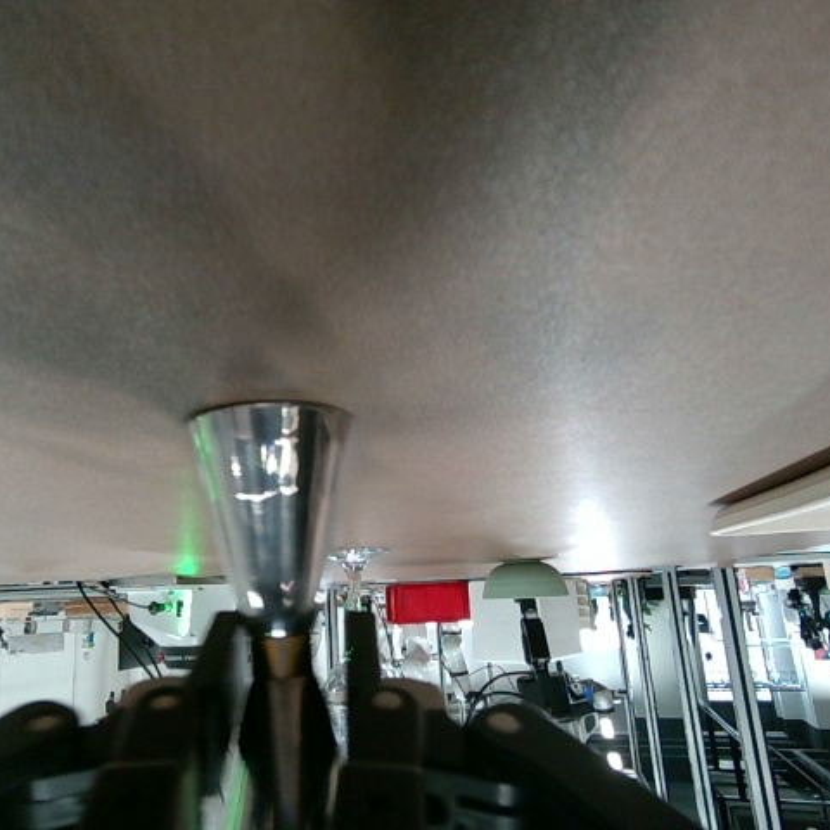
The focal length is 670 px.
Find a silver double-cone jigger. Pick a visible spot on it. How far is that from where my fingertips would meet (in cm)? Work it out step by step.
Where the fingertips would meet: at (293, 675), depth ≈ 16.4 cm
Silver double-cone jigger: at (267, 453), depth ≈ 13.9 cm
Forward = object depth - fingertip depth = 13.9 - 16.4 = -2.5 cm
Right of the fingertips ≈ -0.4 cm
Down from the fingertips ≈ -5.6 cm
Distance = √(forward² + right² + down²) = √((-2.5)² + (-0.4)² + (-5.6)²) = 6.1 cm
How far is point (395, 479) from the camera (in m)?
0.244
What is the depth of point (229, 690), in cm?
13.8
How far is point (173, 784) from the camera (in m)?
0.089
